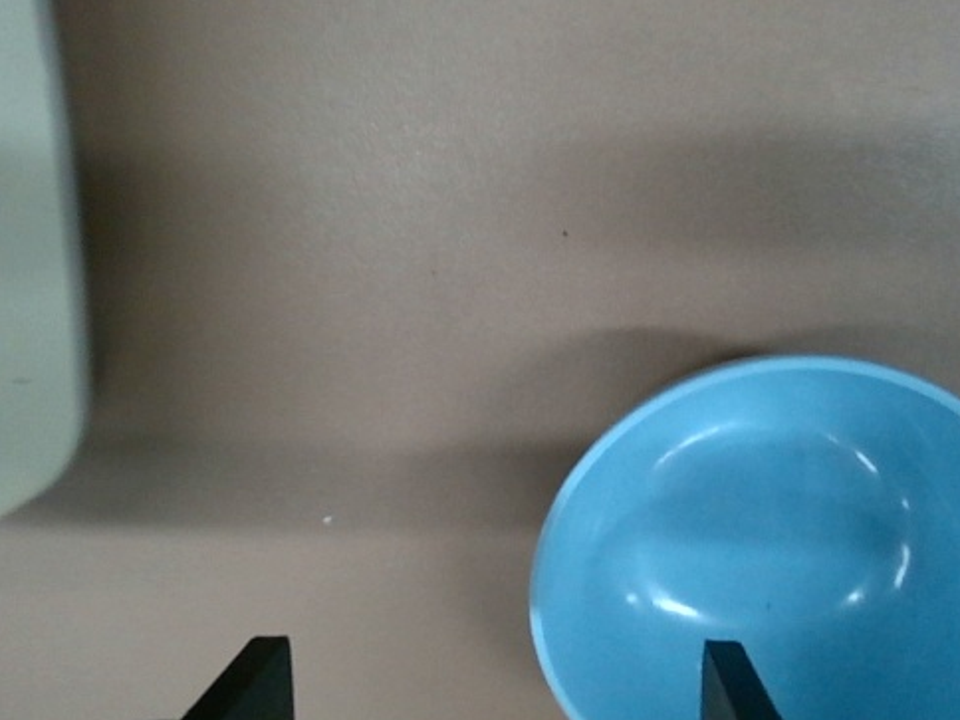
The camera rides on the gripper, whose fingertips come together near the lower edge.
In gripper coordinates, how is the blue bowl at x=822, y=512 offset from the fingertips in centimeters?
9.7 centimetres right, then 2.1 centimetres up, then 7.6 centimetres forward
